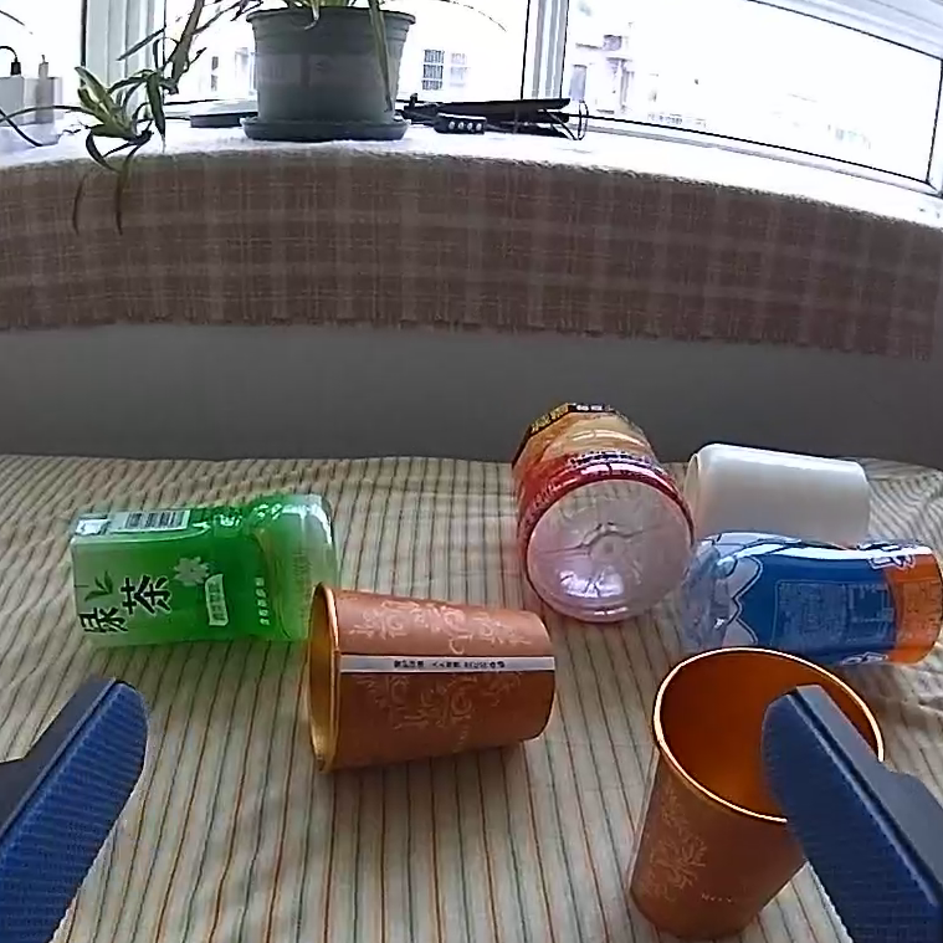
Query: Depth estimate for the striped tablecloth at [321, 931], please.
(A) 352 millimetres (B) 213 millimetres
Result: B
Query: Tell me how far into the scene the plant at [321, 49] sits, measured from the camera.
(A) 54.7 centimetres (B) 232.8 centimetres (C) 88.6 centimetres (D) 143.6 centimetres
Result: A
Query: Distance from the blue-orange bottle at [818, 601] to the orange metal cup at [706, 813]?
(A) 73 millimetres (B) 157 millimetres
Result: B
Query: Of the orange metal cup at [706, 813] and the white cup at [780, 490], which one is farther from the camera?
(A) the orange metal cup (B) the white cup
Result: B
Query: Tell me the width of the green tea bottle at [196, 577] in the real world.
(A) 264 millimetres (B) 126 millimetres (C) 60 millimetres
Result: C
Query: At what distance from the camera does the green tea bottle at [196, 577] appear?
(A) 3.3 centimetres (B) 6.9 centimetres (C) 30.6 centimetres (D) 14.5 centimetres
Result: C
